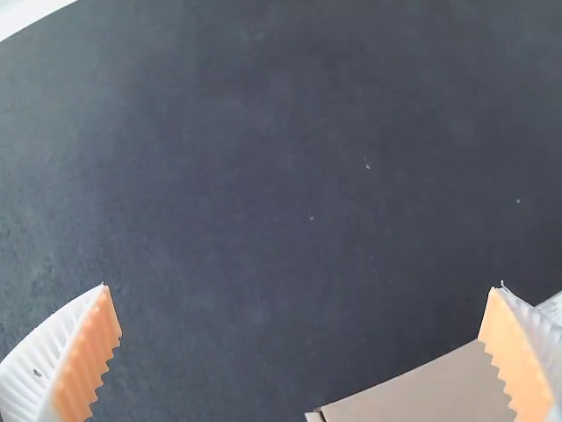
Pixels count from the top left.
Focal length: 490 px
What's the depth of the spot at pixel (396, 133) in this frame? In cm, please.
Its depth is about 37.6 cm.
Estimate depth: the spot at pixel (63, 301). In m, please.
Roughly 0.327 m from the viewpoint.
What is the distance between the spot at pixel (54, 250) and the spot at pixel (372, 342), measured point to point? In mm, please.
Close to 260 mm.
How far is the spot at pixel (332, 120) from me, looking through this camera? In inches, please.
Maybe 15.3 in.
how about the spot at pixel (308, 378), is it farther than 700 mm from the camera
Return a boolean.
False
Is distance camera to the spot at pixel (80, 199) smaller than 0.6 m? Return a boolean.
True
